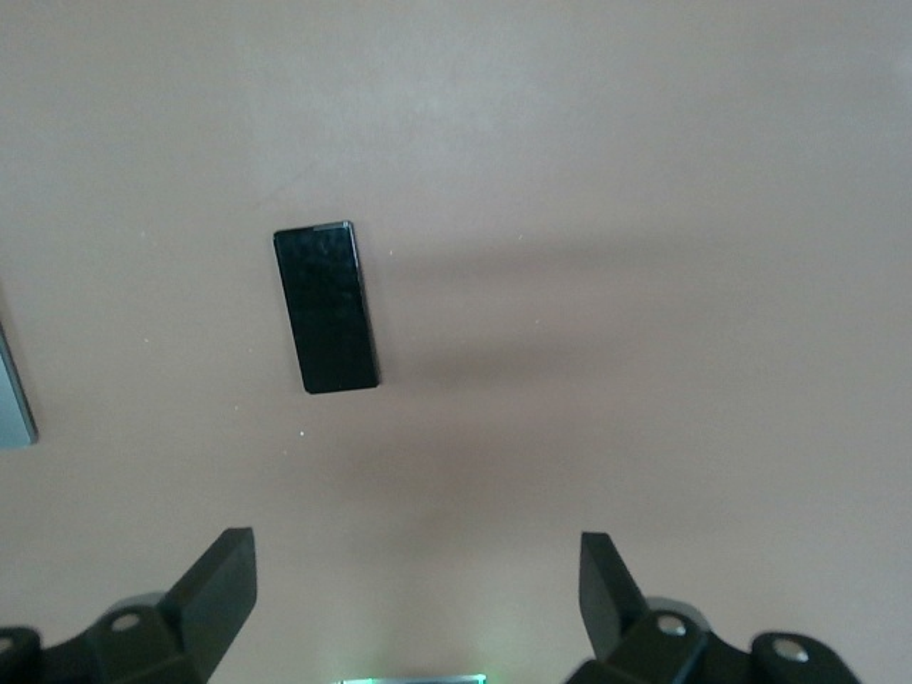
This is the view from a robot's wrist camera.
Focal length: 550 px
Prompt: If the hand keeps moving straight where it points, how far until the fingertips are level with the slim black phone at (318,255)?
Response: 0.342 m

Prompt: Must the end effector translate rightward to align with the slim black phone?
Response: No

